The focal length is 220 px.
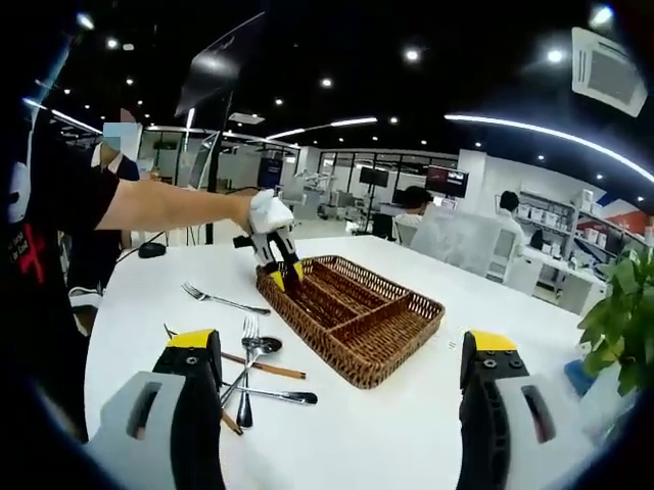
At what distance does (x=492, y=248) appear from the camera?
80.1cm

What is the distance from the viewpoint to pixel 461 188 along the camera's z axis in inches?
99.31

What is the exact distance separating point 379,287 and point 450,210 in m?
0.744

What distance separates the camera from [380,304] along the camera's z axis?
0.411 meters

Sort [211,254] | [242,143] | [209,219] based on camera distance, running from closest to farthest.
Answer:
1. [209,219]
2. [211,254]
3. [242,143]

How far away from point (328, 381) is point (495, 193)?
5.459 m

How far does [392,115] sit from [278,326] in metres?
4.776

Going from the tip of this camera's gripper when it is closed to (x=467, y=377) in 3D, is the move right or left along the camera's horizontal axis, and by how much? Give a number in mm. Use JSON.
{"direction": "right", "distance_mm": 47}

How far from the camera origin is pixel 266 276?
415mm

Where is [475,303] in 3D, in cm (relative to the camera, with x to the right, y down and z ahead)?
(40.7, 20.0, 53.2)

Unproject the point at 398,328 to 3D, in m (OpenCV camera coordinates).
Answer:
(0.113, 0.177, 0.381)

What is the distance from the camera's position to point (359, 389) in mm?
238

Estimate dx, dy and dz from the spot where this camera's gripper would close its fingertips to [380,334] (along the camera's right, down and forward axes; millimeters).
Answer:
(63, 120, 228)

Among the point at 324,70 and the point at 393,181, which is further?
the point at 393,181

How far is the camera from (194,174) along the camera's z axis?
73.2cm

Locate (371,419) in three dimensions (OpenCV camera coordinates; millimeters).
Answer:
(39, 220, 190)

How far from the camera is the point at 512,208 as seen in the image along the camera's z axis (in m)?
1.616

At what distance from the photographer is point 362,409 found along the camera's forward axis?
0.668ft

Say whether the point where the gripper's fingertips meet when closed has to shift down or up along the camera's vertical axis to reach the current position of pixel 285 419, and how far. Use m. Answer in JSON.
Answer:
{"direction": "down", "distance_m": 0.152}

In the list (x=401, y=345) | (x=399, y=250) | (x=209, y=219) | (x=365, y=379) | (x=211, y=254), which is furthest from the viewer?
(x=399, y=250)

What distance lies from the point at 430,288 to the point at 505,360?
1.983 feet

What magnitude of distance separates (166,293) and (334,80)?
3.914 m

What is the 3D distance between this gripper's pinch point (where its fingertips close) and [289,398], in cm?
17.5

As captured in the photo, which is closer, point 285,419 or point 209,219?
point 285,419

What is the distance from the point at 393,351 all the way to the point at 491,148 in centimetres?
548.6

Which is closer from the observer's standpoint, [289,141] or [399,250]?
[399,250]

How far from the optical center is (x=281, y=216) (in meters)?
0.381
